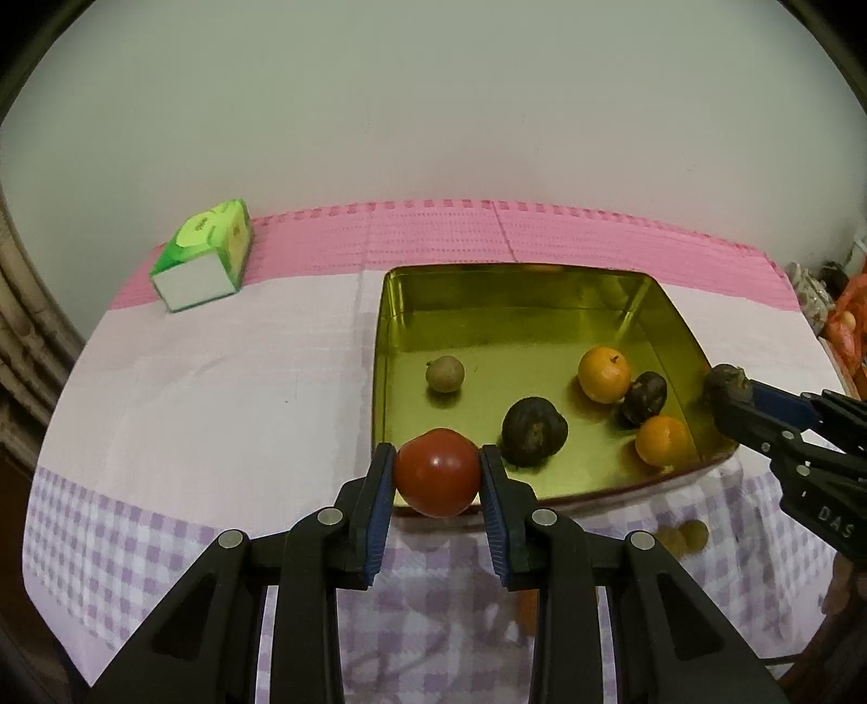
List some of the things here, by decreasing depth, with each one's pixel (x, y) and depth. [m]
gold rectangular tray: [518, 331], 0.267 m
green tissue pack: [205, 260], 0.262 m
orange fruit: [604, 373], 0.205 m
orange fruit: [661, 441], 0.173 m

